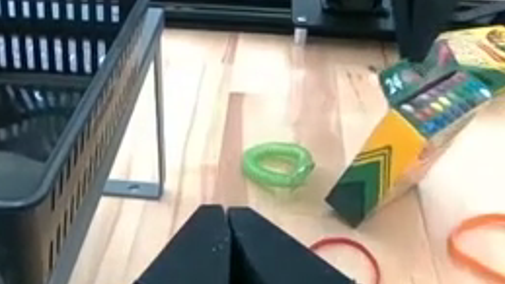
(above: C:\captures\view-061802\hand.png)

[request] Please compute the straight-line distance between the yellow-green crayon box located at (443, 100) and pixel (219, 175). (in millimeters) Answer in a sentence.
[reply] The distance separating the yellow-green crayon box located at (443, 100) and pixel (219, 175) is roughly 160 millimeters.
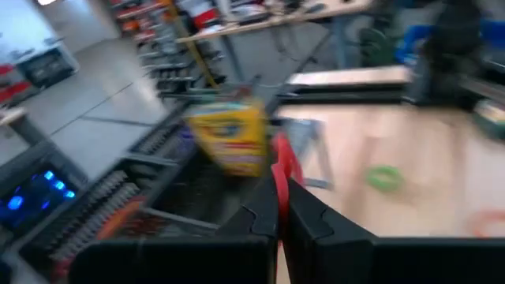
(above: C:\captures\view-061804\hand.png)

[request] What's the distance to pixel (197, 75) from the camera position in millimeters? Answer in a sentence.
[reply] From the lens, pixel (197, 75) is about 2914 millimeters away.
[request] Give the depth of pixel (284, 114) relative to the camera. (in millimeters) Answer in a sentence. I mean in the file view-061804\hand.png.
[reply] The estimated depth of pixel (284, 114) from the camera is 675 millimeters.
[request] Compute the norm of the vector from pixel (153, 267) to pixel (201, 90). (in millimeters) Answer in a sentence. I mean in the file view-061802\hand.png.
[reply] The segment joining pixel (153, 267) and pixel (201, 90) has a length of 477 millimeters.
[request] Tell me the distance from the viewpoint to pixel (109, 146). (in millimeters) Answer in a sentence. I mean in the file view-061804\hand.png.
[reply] The distance from the camera to pixel (109, 146) comes out to 2971 millimeters.
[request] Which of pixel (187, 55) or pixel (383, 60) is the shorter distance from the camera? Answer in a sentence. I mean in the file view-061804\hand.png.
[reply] Of the two, pixel (187, 55) and pixel (383, 60), the one nearest the camera is pixel (383, 60).
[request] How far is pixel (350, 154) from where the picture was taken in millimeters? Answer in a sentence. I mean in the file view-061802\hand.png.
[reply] Relative to the camera, pixel (350, 154) sits at a depth of 488 millimeters.
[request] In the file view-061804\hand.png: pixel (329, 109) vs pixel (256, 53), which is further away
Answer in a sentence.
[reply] Comparing pixel (329, 109) with pixel (256, 53), the object at greater depth is pixel (256, 53).
